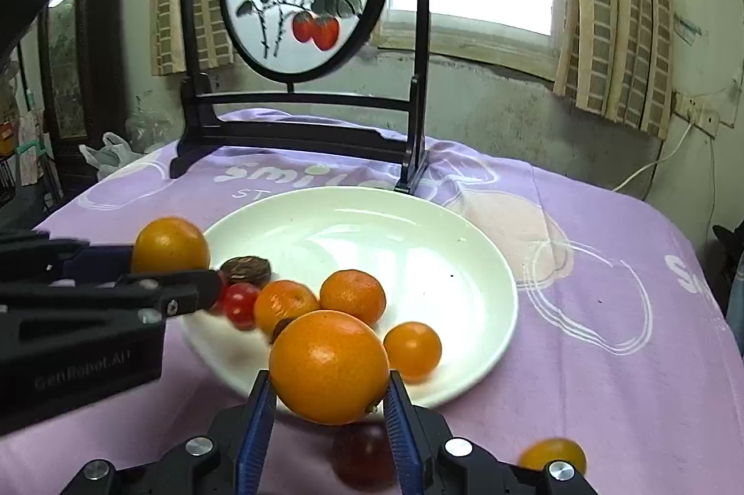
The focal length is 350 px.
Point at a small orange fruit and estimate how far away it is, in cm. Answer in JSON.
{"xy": [412, 344], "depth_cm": 19.6}
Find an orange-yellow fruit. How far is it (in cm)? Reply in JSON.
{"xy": [281, 300], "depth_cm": 21.9}
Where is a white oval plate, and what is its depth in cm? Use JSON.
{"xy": [441, 271], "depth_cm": 29.3}
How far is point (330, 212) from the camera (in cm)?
34.9
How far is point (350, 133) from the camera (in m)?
0.424
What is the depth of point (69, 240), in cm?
12.9
